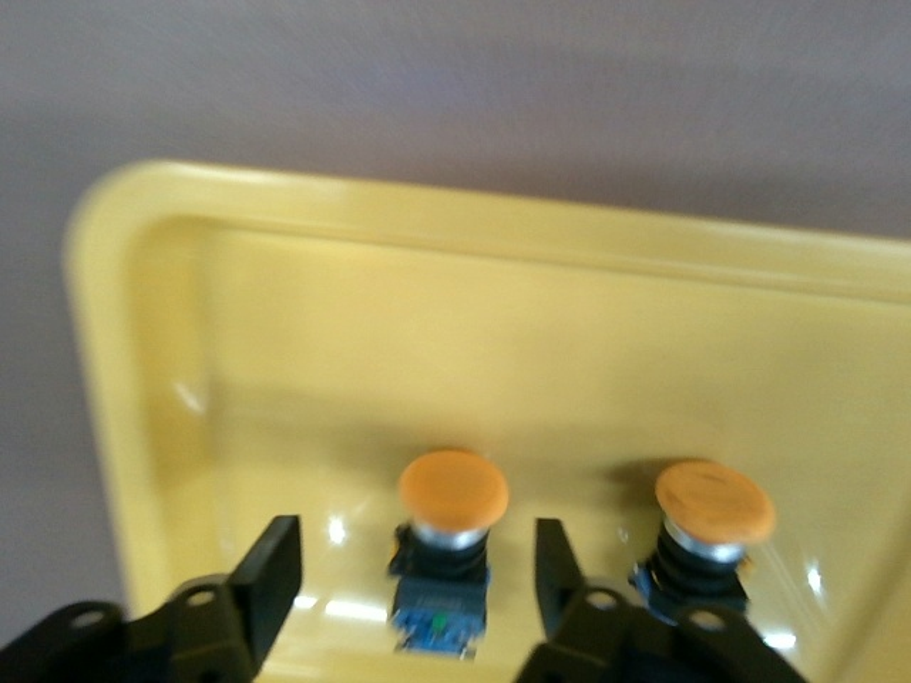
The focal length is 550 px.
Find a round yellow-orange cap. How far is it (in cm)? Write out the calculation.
Location: (453, 491)
Edges: (399, 490), (507, 490)
Apparent size = 507 − 399 = 108 px
Real size ≈ 3.9 cm
Distance = focal length × real size / apparent size = 550 × 3.9 / 108 = 19.9 cm
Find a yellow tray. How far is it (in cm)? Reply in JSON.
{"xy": [292, 335], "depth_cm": 19.9}
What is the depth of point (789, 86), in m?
0.163
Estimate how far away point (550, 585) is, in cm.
12.4
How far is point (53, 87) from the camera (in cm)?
17.1
